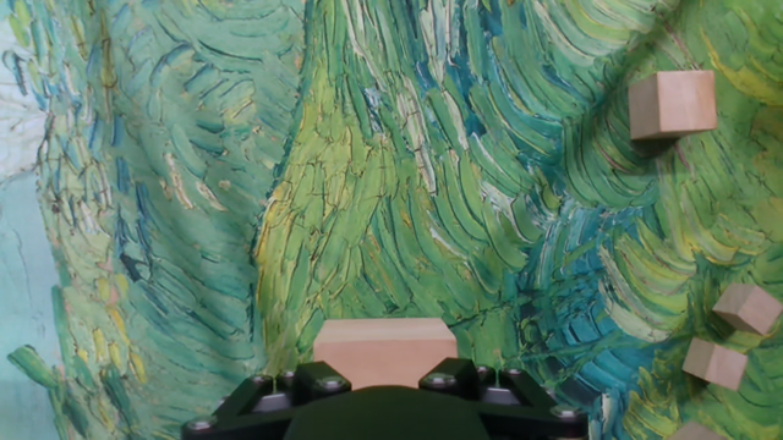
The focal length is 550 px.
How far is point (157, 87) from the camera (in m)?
0.28
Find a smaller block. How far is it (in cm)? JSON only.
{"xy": [749, 309], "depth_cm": 29.9}
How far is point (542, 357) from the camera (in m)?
0.30
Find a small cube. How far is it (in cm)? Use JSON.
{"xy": [716, 364], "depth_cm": 29.7}
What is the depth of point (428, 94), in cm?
30.1
